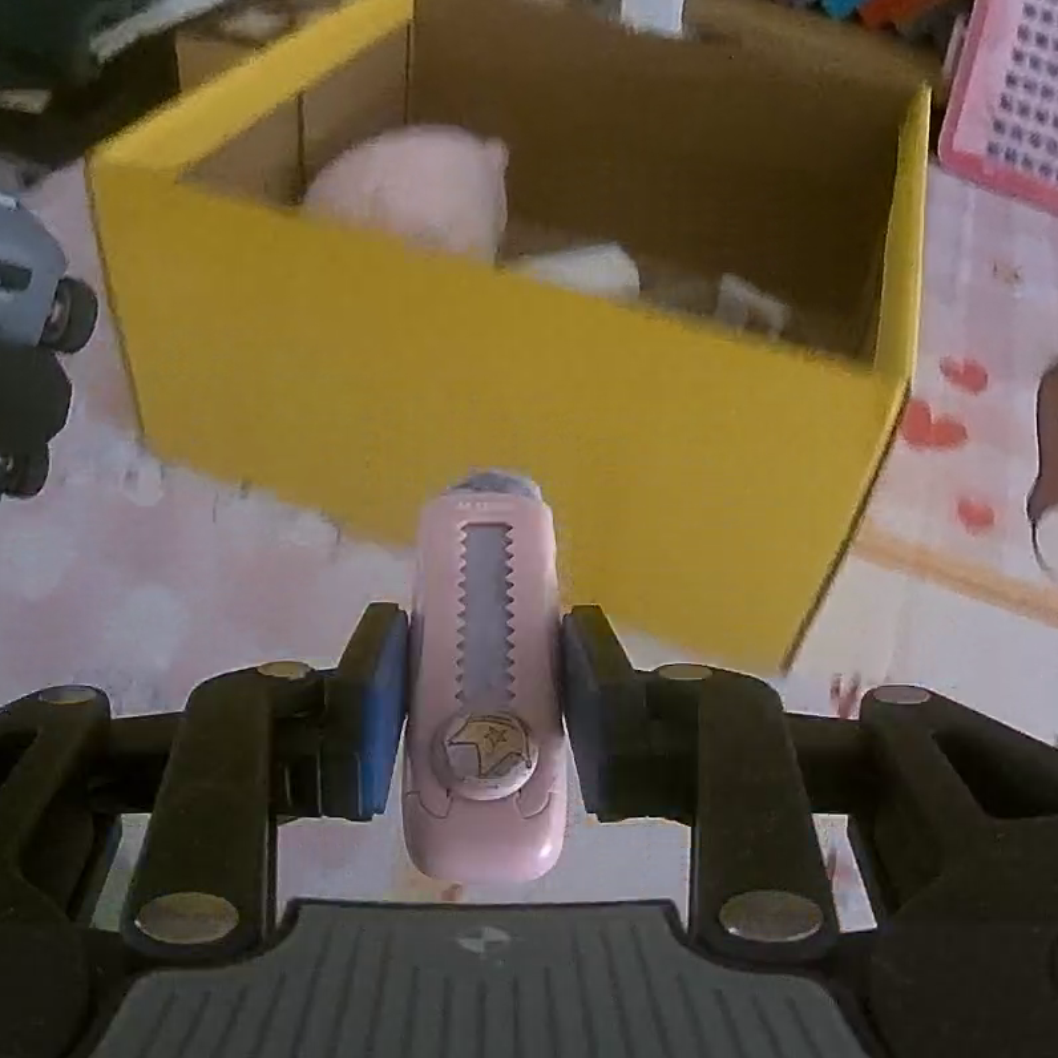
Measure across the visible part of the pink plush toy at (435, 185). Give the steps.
Real size ≈ 7.1 cm
Edges: (336, 157), (507, 206)
Apparent size = √((507 - 336)² + (206 - 157)²) = 178 px
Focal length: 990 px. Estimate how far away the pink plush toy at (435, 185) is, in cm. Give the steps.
Distance = focal length × real size / apparent size = 990 × 7.1 / 178 = 39.5 cm
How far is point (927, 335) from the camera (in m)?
0.431
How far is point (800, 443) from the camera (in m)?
0.232
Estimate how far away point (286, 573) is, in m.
0.310
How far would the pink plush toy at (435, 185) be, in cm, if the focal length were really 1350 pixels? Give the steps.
Distance = focal length × real size / apparent size = 1350 × 7.1 / 178 = 53.8 cm
